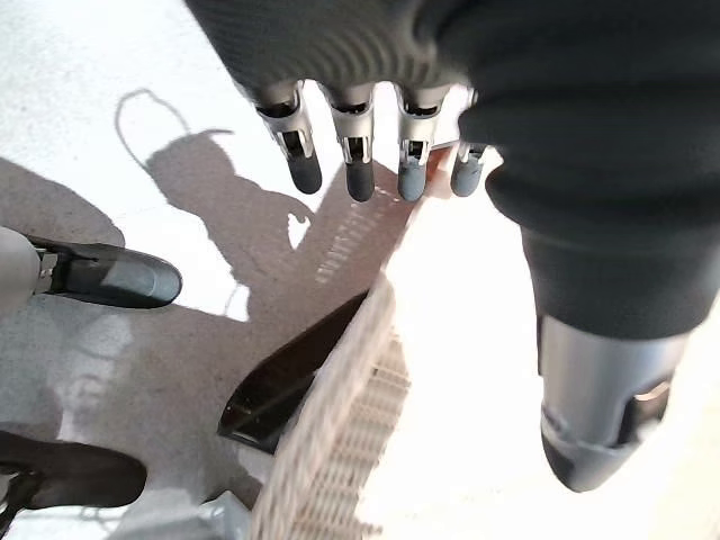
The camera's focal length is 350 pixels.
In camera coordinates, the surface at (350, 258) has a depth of 542 millimetres.
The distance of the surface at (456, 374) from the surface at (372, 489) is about 91 millimetres.
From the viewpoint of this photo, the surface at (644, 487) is 276 millimetres away.
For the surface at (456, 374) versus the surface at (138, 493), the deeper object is the surface at (138, 493).
